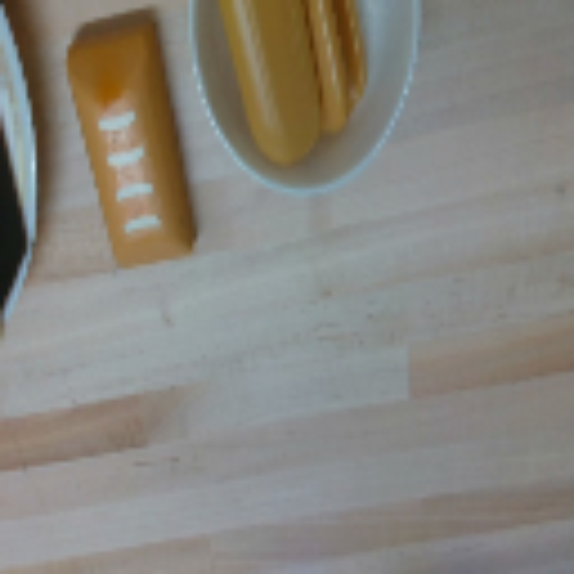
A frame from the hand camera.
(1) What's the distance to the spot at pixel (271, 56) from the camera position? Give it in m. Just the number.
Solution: 0.279
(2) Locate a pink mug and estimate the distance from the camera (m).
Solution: no pink mug visible
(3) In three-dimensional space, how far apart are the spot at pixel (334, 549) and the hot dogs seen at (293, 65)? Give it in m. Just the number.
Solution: 0.288
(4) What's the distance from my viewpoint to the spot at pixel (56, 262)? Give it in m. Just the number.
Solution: 0.353
